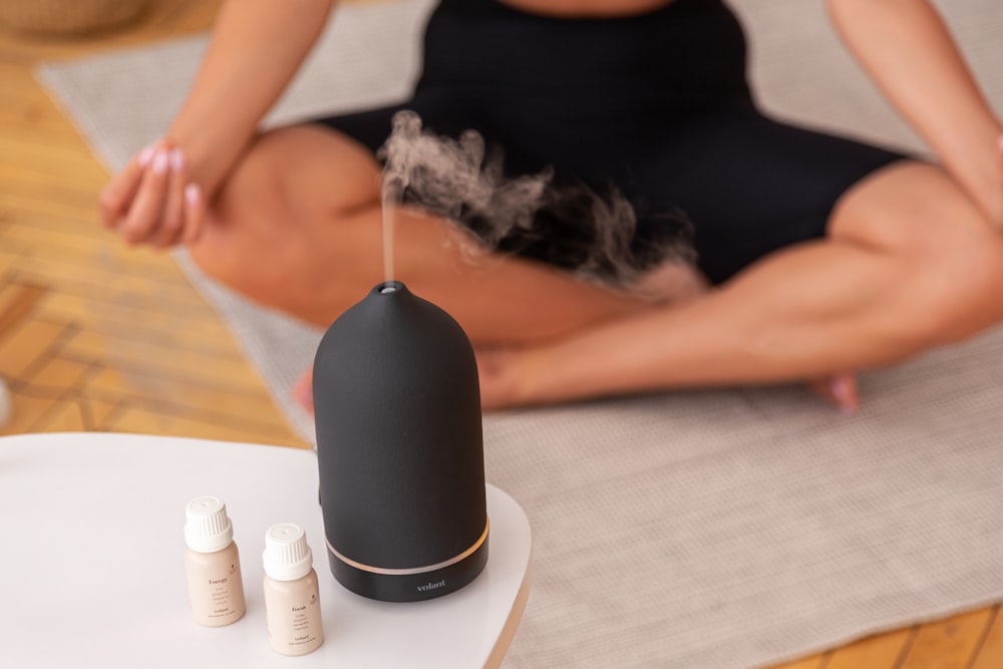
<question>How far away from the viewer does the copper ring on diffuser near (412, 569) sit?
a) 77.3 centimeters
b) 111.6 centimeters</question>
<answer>b) 111.6 centimeters</answer>
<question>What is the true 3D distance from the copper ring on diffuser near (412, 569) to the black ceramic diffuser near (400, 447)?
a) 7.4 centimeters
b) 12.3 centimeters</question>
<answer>a) 7.4 centimeters</answer>
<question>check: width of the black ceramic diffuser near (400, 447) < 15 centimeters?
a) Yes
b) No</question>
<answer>a) Yes</answer>
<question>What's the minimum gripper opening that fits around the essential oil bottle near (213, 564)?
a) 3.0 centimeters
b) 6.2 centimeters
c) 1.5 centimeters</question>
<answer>a) 3.0 centimeters</answer>
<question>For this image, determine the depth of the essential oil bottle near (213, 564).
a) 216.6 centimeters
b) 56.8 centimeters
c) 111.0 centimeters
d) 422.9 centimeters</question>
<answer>c) 111.0 centimeters</answer>
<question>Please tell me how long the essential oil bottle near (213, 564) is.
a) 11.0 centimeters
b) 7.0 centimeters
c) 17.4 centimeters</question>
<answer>b) 7.0 centimeters</answer>
